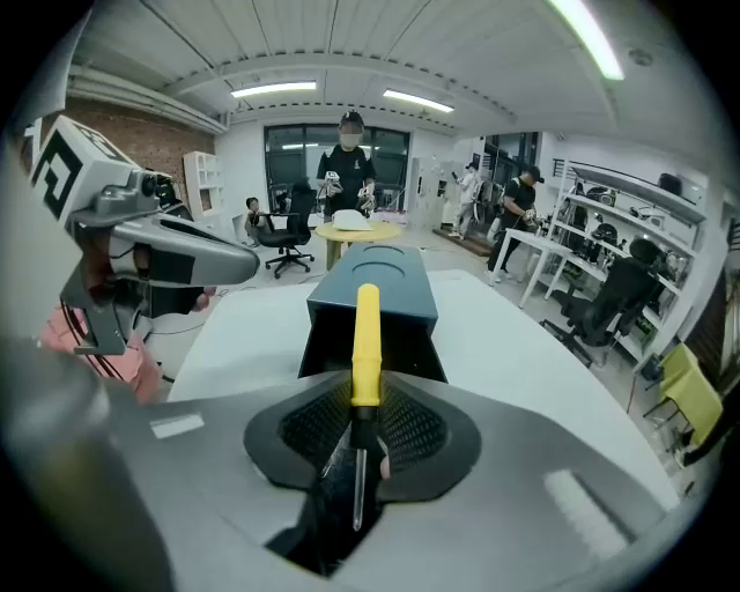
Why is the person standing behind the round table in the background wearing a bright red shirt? The person behind the round table is actually wearing a black shirt, not a red one.
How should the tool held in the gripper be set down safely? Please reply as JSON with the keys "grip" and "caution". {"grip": "Keep a firm hold on the handle until the tool is resting on a stable surface", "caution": "Keep the metal tip pointed away from people and lower it slowly"}
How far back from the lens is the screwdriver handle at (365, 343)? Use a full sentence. In camera coordinates, the screwdriver handle at (365, 343) has a depth of 11.4 centimetres.
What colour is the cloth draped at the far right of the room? The cloth at the far right is yellow-green.
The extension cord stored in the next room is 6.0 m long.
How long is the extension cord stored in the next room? The extension cord stored in the next room is 6.0 m long.
